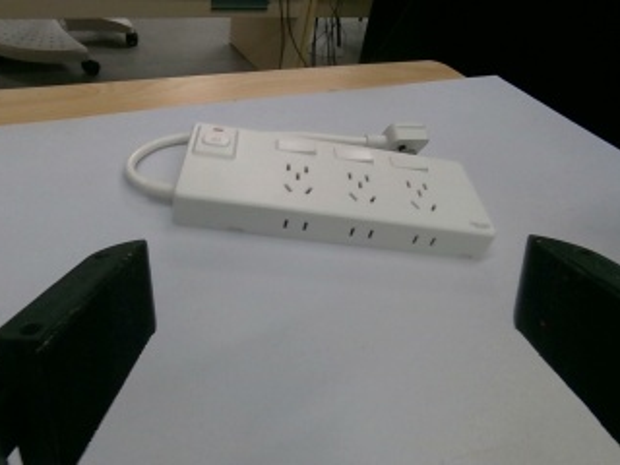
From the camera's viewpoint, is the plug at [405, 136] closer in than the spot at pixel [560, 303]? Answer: no
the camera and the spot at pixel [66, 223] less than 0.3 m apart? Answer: yes
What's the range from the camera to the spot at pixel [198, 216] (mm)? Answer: I'd estimate 260 mm.
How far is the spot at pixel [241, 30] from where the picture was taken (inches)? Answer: 78.7 in or so.
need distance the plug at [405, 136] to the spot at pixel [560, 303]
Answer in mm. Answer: approx 276 mm
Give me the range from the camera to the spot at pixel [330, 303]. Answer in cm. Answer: The depth is 24.7 cm.
